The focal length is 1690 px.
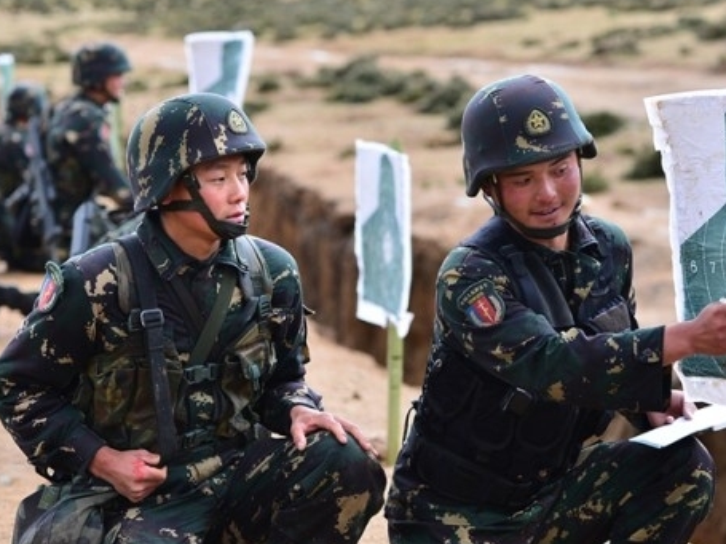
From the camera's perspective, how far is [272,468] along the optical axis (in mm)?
4902

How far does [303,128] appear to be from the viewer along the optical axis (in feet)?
72.6

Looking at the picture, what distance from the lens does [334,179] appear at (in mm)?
16704

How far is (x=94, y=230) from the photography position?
9953mm

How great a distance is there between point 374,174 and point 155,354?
2.96m

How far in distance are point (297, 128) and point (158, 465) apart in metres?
17.6

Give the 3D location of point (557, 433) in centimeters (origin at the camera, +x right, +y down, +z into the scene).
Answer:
(56, 46, 487)

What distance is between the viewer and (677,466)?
4894 mm

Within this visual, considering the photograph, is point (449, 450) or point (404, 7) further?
point (404, 7)

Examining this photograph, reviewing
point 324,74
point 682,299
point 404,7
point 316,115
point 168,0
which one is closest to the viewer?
point 682,299

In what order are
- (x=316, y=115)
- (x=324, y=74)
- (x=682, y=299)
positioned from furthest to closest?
1. (x=324, y=74)
2. (x=316, y=115)
3. (x=682, y=299)

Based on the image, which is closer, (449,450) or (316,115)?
(449,450)

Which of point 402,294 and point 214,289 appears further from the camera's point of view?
point 402,294

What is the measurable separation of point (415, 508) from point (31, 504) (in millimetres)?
1137

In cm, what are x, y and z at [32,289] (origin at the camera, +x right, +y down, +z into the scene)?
(-236, 12, 1200)

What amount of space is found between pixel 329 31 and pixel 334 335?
31.0m

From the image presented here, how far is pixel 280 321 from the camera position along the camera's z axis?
194 inches

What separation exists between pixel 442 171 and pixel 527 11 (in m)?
26.1

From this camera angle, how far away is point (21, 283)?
42.9 feet

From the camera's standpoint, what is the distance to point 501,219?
4.79 metres

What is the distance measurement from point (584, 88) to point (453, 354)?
2105 centimetres

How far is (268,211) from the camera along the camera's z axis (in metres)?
17.5

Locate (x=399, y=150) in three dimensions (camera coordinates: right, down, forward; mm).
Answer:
(161, -532, 7444)
